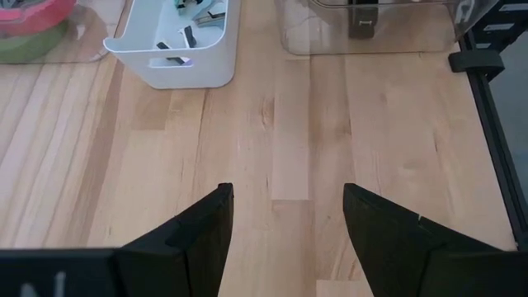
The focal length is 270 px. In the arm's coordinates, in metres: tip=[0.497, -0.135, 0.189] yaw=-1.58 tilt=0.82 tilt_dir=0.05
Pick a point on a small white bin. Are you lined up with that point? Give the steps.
Small white bin: at (154, 24)
Going straight down, the gripper lands at: (289, 250)
Error right in the image ≈ -0.182 m
Error up in the image ≈ 0.305 m
Image right, in the arm's axes = (cos(yaw), sin(yaw)) = (cos(-1.58), sin(-1.58)) = (-0.009, -1.000)
Image up, in the arm's axes = (-sin(yaw), cos(yaw)) = (1.000, -0.009)
Move = error right · image right + error up · image up = -0.182 · (-0.009, -1.000) + 0.305 · (1.000, -0.009) = (0.307, 0.179) m
Goal = tip + move = (0.497, -0.135) + (0.307, 0.179) = (0.804, 0.044) m
Distance to move = √(0.307² + 0.179²) = 0.355 m
Lined up (within 0.02 m)? 0.355 ≥ 0.02, so no
